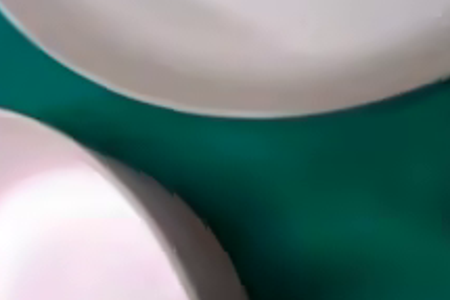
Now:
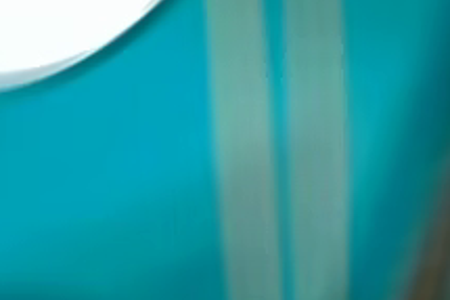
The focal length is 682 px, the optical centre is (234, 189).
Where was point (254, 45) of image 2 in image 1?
out of view
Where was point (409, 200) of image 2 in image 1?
out of view
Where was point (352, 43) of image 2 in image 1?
out of view
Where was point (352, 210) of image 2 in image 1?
out of view
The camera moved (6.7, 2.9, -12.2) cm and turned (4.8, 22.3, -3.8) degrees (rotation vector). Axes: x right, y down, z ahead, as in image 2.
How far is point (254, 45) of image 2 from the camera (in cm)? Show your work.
Same point in image 1: out of view, so can't triangulate
Depth by eye ~ 27.6 cm
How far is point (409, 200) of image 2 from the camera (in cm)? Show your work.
Same point in image 1: out of view, so can't triangulate
Depth by eye ~ 27.0 cm
